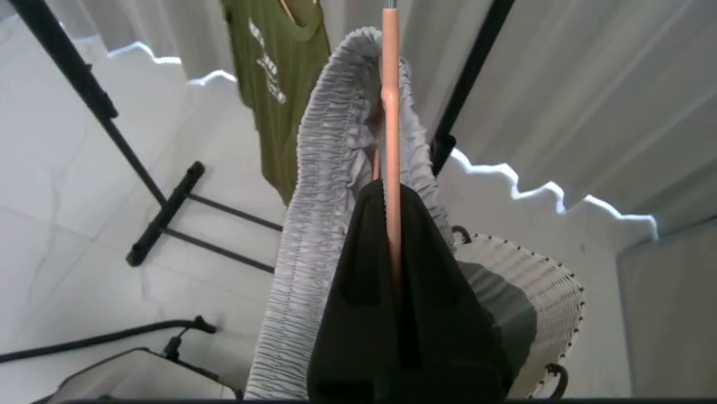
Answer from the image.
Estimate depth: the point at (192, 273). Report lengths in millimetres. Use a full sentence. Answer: From the lens, the point at (192, 273) is about 1127 mm away.
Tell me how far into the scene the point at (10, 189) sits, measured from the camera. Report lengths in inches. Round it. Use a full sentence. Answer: The camera is separated from the point at (10, 189) by 46 in.
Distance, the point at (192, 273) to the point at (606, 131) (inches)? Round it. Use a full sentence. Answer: The actual distance between the point at (192, 273) and the point at (606, 131) is close to 54 in.
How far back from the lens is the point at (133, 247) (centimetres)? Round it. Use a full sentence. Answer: The estimated depth of the point at (133, 247) from the camera is 111 cm.
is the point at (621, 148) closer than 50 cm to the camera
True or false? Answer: false
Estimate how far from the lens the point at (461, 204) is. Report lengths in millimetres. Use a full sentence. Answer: The z-distance from the camera to the point at (461, 204) is 1366 mm.
